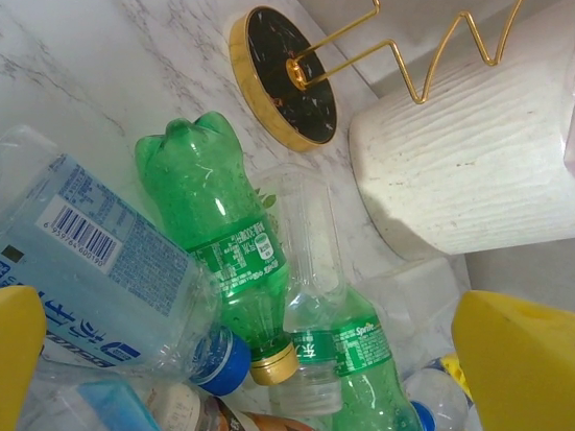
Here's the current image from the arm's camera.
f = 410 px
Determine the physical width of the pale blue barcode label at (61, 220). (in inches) 0.5
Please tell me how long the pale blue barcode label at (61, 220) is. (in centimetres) 3.2
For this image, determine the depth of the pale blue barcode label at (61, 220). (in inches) 5.8
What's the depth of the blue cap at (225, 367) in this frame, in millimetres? 204
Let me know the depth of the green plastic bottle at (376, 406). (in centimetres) 27.9
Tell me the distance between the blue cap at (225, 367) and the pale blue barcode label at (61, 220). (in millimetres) 112
